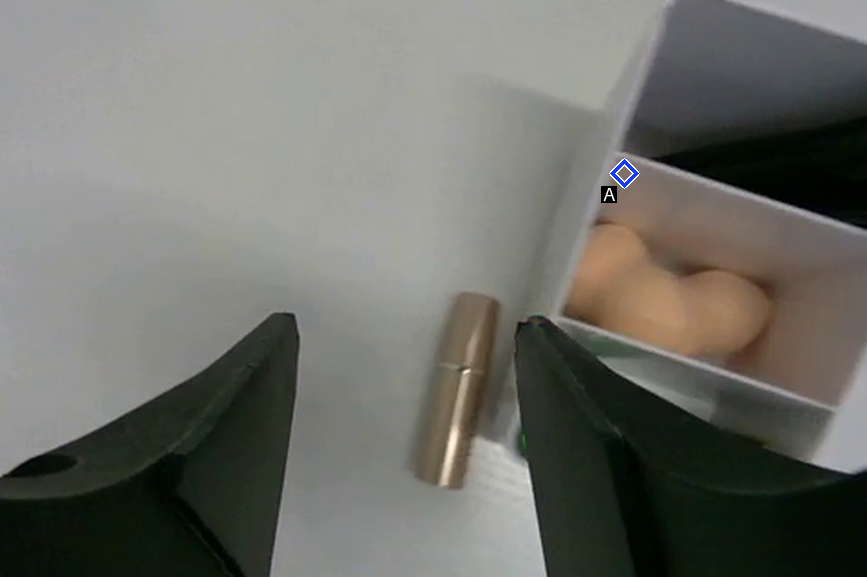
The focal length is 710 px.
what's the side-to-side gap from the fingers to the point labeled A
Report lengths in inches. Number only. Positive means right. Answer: 2.7
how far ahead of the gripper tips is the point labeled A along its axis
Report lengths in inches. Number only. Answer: 3.0
